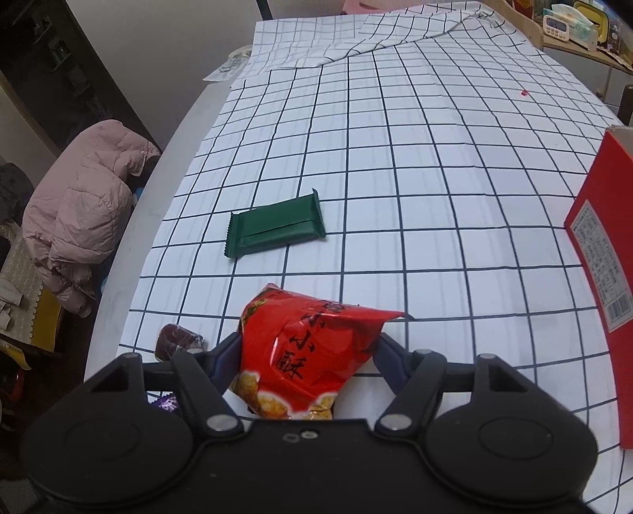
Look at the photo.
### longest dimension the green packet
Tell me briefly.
About 9 cm.

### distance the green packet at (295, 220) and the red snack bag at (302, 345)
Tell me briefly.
approx 15 cm

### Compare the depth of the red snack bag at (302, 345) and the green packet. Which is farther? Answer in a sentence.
I think the green packet.

